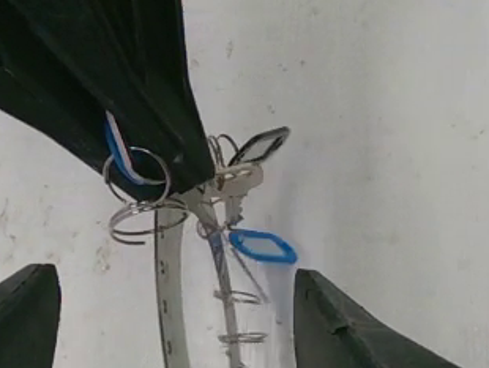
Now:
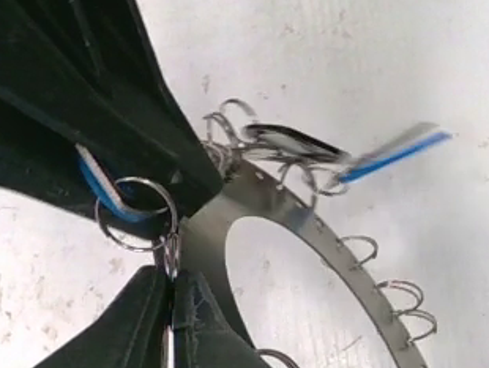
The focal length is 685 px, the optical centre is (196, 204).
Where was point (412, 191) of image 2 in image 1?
[407, 170]
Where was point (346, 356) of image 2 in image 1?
hidden
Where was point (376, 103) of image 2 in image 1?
[384, 88]
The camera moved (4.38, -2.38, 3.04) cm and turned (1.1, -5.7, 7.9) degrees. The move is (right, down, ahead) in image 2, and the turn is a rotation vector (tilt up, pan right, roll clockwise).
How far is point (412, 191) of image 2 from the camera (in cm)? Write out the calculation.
Same point in image 1: (407, 170)
Lens distortion: small
Corrected for the turn = (407, 170) rotated by (-1.1, 5.7, -7.9) degrees = (478, 148)
Disparity in x = 478 − 412 = 66 px
Pixels from centre = 478 − 196 = 282 px
Depth = (focal length × move right − pixels from centre × move ahead) / disparity = (685 × 4.38 − 282 × 3.04) / 66 = (3000.3 − 857.28) / 66 = 2143.02 / 66 = 32.5 cm
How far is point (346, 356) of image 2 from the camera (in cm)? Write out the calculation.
Same point in image 1: hidden, so can't triangulate
Depth ≈ 32.5 cm
